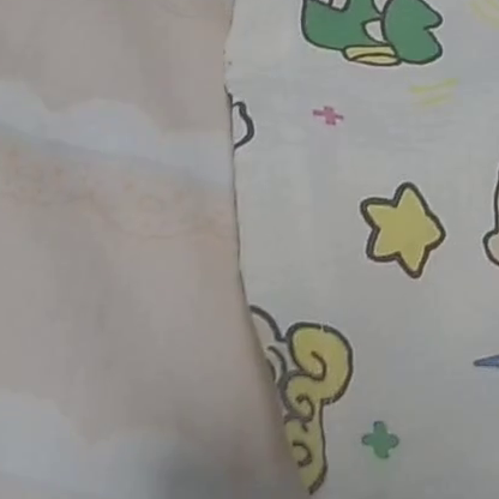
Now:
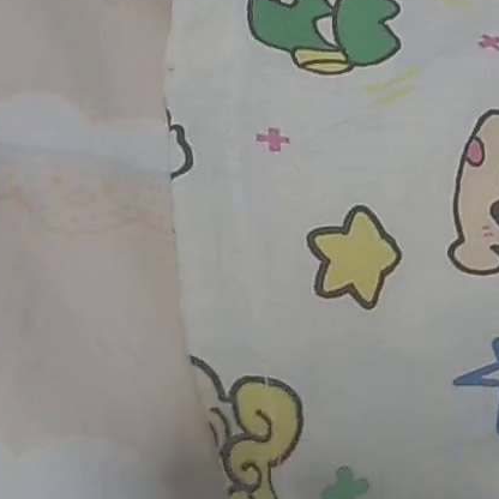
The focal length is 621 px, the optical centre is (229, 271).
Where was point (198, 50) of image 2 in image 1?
[258, 65]
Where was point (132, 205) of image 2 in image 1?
[198, 211]
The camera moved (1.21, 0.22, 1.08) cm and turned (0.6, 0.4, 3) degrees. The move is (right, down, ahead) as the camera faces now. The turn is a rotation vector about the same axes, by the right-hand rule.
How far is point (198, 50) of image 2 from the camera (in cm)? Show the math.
In image 1: (258, 65)
Lens distortion: too large to triangulate
Depth by eye ≈ 16.2 cm
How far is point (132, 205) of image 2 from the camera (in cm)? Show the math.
In image 1: (198, 211)
Lens distortion: small
With the camera's turn undone = (198, 211) rotated by (-0.6, -0.4, -3) degrees = (191, 219)
Shift in x = 191 - 132 = 59 px
Pixels from centre = 191 - 229 = -38 px
Depth = (focal length * move right - pixels from centre * move ahead) / shift = (621 * 1.21 - (-38) * 1.08) / 59 = (751.41 - (-41.04)) / 59 = 792.45 / 59 = 13.4 cm
